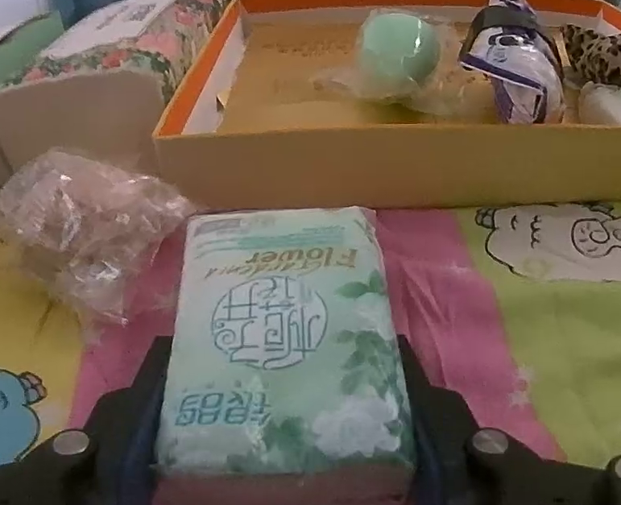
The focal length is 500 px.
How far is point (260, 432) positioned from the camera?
0.087 meters

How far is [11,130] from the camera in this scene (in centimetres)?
18.1

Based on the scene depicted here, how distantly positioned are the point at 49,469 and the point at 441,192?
0.487 ft

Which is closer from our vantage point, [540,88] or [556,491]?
[556,491]

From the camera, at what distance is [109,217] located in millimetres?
136

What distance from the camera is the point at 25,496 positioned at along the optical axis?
6.2 cm

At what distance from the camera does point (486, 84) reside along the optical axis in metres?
0.252

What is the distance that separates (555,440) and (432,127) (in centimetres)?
10.2

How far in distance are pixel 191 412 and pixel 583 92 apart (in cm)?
22.0

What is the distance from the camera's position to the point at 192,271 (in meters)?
0.118

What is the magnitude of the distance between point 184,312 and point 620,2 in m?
2.363

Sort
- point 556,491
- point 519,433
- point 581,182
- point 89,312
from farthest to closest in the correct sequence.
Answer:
point 581,182 > point 89,312 > point 519,433 > point 556,491

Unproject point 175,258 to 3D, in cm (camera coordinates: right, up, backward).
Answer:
(-4.6, -0.3, -16.5)

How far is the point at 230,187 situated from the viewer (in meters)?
0.169

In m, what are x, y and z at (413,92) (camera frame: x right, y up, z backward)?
(0.046, 0.070, -0.208)

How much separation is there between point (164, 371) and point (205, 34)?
0.201 m

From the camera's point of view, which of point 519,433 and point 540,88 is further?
point 540,88

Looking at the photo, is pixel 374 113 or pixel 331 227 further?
pixel 374 113

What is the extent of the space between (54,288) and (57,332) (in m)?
0.016

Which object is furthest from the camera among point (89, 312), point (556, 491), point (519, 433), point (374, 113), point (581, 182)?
point (374, 113)

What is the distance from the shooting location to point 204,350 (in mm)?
100

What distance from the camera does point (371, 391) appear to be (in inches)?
3.66

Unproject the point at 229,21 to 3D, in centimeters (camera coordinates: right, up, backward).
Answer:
(-5.2, 14.9, -29.2)
